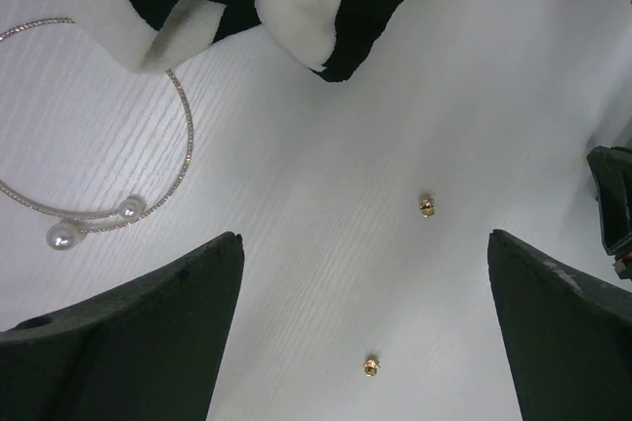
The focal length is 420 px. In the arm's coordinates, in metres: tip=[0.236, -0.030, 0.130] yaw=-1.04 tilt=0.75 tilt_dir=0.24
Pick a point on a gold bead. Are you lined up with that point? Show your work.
Gold bead: pixel (425, 206)
Where the gripper would land if it went straight down: (315, 185)
Offset right in the picture ≈ 0.074 m
Offset up in the picture ≈ -0.018 m
Picture right, in the arm's axes = (cos(yaw), sin(yaw)) = (cos(-1.04), sin(-1.04)) = (0.506, -0.862)
Picture up, in the arm's axes = (-sin(yaw), cos(yaw)) = (0.862, 0.506)
Move = offset right × picture right + offset up × picture up = 0.074 × (0.506, -0.862) + (-0.018) × (0.862, 0.506) = (0.022, -0.073) m
Target = tip + move = (0.236, -0.030) + (0.022, -0.073) = (0.258, -0.103) m
Length of the move = √(0.022² + (-0.073)²) = 0.076 m
Lined up (within 0.02 m)? 0.076 ≥ 0.02, so no
